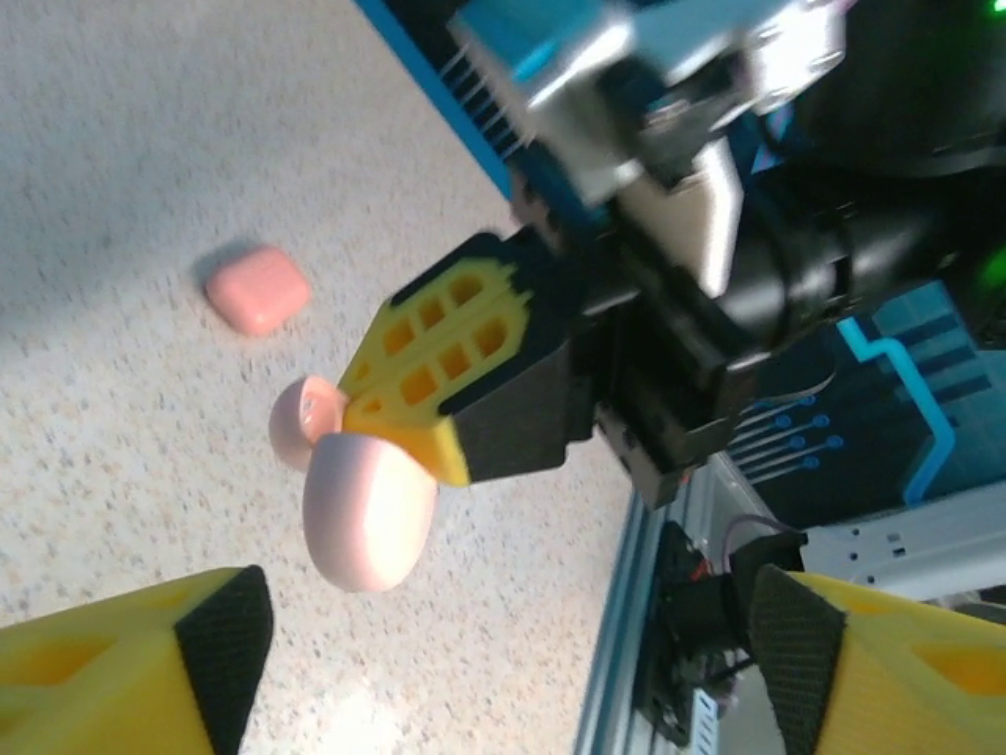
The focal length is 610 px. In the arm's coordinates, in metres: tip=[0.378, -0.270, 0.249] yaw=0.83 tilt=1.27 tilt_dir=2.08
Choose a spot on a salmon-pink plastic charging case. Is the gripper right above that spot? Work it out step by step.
Salmon-pink plastic charging case: pixel (257, 291)
Spot straight below the gripper: (59, 737)
Gap right in the image: about 0.003 m
Gap up in the image: about 0.219 m
Image right, in the arm's axes = (cos(yaw), sin(yaw)) = (cos(0.83), sin(0.83)) = (0.675, 0.738)
Image up, in the arm's axes = (-sin(yaw), cos(yaw)) = (-0.738, 0.675)
Move = gap right * image right + gap up * image up = 0.003 * (0.675, 0.738) + 0.219 * (-0.738, 0.675) = (-0.160, 0.150) m
New position = tip + move = (0.378, -0.270) + (-0.160, 0.150) = (0.218, -0.120) m
Length of the move = sqrt((-0.160)^2 + 0.150^2) = 0.219 m
Lined up (within 0.02 m)? 0.219 >= 0.02, so no
